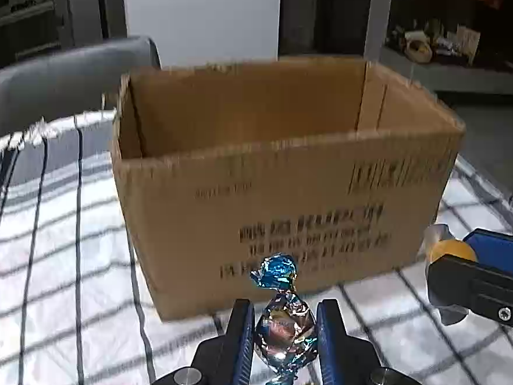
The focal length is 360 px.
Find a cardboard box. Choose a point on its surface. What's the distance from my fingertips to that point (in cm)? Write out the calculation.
Where the fingertips would meet: at (284, 313), depth: about 13.1 cm
Cardboard box: at (326, 161), depth: about 20.1 cm
Forward = object depth - fingertip depth = 20.1 - 13.1 = 7.0 cm
Right of the fingertips: about 2.4 cm
Down from the fingertips: about -6.8 cm
Straight-line distance = sqrt(forward^2 + right^2 + down^2) = sqrt(7.0^2 + 2.4^2 + (-6.8)^2) = 10.0 cm
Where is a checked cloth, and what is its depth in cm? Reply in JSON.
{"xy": [45, 311], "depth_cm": 26.0}
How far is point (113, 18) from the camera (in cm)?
102.5
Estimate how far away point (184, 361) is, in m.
0.243
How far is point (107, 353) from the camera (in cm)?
24.1
